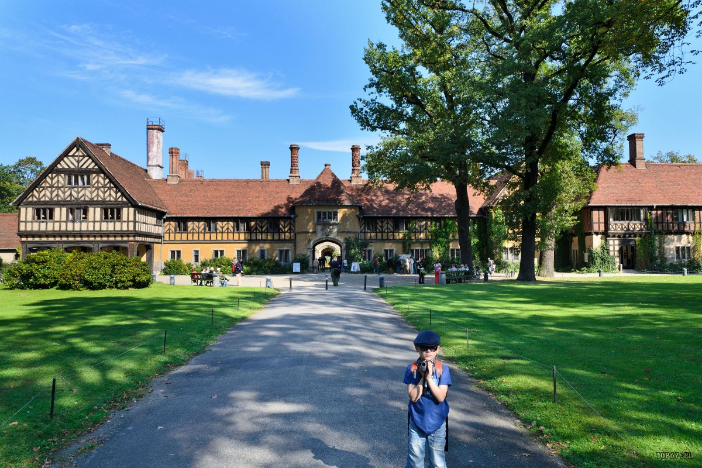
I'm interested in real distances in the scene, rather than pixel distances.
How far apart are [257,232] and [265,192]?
187 inches

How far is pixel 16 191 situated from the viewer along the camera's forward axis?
61.0 m

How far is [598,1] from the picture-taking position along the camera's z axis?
57.8 ft

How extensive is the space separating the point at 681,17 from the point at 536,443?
1635 centimetres

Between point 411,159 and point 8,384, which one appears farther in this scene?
point 411,159

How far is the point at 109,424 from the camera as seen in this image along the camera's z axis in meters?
6.04

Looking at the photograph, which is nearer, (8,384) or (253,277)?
(8,384)

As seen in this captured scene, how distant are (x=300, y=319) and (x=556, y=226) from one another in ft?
64.5

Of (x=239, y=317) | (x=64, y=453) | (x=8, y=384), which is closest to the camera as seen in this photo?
(x=64, y=453)

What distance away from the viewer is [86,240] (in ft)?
123

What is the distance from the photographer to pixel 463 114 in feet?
84.9

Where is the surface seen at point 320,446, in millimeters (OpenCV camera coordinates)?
(-343, 2418, 5117)

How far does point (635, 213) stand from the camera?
39.9 m

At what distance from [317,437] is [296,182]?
43.2 meters

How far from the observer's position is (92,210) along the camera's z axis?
3738 centimetres

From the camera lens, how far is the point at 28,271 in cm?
2445

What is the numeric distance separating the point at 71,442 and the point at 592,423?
6.49 metres

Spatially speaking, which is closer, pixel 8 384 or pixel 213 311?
pixel 8 384

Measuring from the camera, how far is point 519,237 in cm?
2978

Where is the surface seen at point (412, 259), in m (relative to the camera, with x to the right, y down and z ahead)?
(5.49, 2.29, 40.41)

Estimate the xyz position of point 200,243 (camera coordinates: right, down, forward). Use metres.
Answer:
(-14.33, 0.87, 42.97)

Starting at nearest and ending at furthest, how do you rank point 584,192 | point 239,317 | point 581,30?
1. point 239,317
2. point 581,30
3. point 584,192

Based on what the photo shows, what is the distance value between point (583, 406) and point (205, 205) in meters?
41.6
